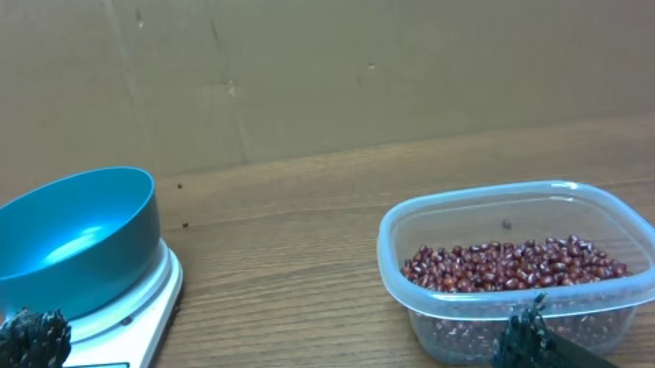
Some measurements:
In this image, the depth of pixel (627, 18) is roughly 541 millimeters.
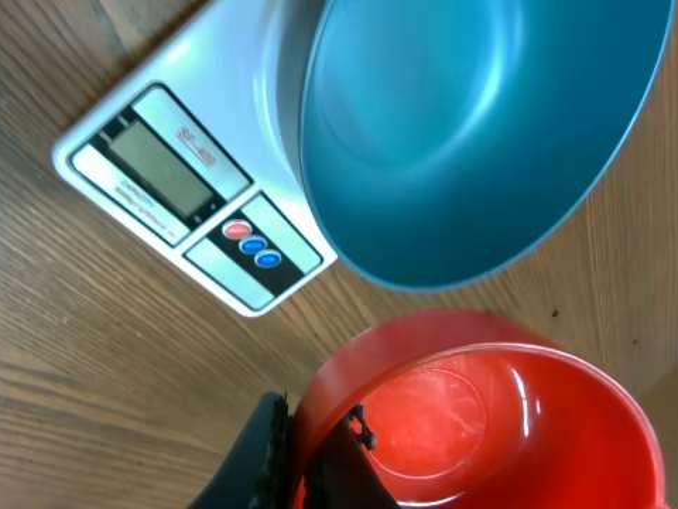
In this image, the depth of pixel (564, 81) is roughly 225 millimeters.
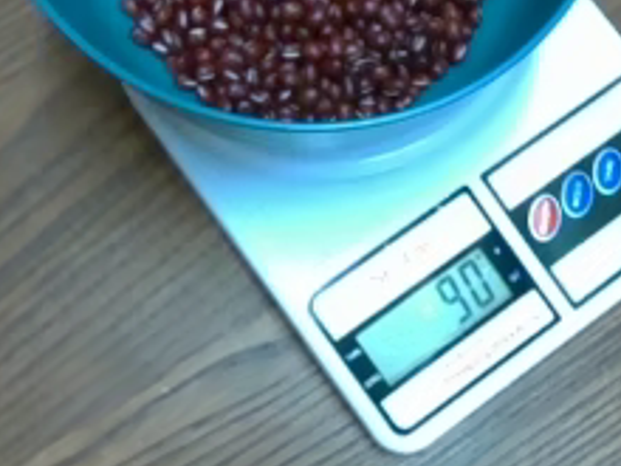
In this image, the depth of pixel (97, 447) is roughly 310 millimeters.
